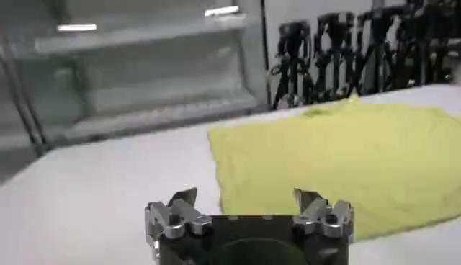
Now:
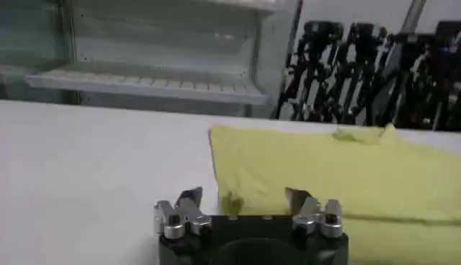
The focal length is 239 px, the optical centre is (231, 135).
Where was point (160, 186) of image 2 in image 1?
[179, 172]
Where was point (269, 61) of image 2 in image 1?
[254, 68]
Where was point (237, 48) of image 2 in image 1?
[226, 64]
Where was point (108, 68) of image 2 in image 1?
[123, 109]
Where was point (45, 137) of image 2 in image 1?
[98, 162]
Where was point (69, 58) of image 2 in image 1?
[90, 109]
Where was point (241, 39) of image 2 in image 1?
[227, 56]
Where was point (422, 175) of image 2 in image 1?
[372, 125]
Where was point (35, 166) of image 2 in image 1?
[99, 178]
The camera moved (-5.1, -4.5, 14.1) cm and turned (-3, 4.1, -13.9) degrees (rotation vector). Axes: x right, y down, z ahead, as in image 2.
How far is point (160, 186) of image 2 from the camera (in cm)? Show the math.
In image 1: (179, 172)
Lens distortion: small
Without the rotation = (179, 172) rotated by (3, -4.1, 13.9) degrees = (155, 144)
Disparity in y = 144 − 186 = -42 px
Pixels from centre = 144 − 135 = 9 px
Depth = (focal length × move down − pixels from centre × move ahead) / disparity = (239 × (-4.5) − 9 × 14.1) / (-42) = (-1075.5 − 126.9) / (-42) = -1202.4 / (-42) = 28.6 cm
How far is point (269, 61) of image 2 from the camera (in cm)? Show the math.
In image 1: (254, 68)
Lens distortion: small
Without the rotation = (254, 68) rotated by (3, -4.1, 13.9) degrees = (254, 60)
Disparity in x = 254 − 269 = -15 px
Pixels from centre = 254 − 231 = 23 px
Depth = (focal length × move right − pixels from centre × move ahead) / disparity = (239 × (-5.1) − 23 × 14.1) / (-15) = (-1218.9 − 324.3) / (-15) = -1543.2 / (-15) = 102.9 cm
